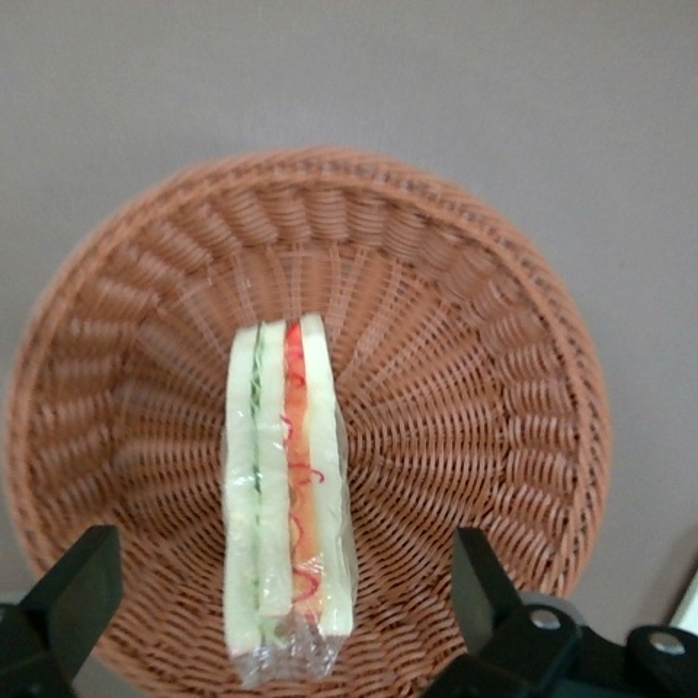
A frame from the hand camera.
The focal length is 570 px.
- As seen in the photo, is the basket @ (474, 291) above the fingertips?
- Yes.
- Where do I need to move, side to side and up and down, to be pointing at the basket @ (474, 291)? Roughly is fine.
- 3 inches to the right / 3 inches up.
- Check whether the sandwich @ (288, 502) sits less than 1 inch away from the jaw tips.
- No.
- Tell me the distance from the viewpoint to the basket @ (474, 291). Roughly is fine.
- 11 inches.
